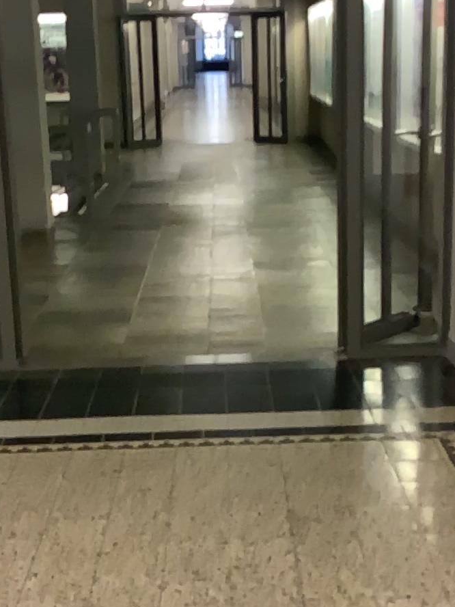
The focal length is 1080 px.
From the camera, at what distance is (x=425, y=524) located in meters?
3.48

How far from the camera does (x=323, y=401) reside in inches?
181

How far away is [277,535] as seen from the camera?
344 centimetres

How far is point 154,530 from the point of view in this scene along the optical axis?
3493 millimetres

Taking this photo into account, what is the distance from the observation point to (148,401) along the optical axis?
4617 millimetres
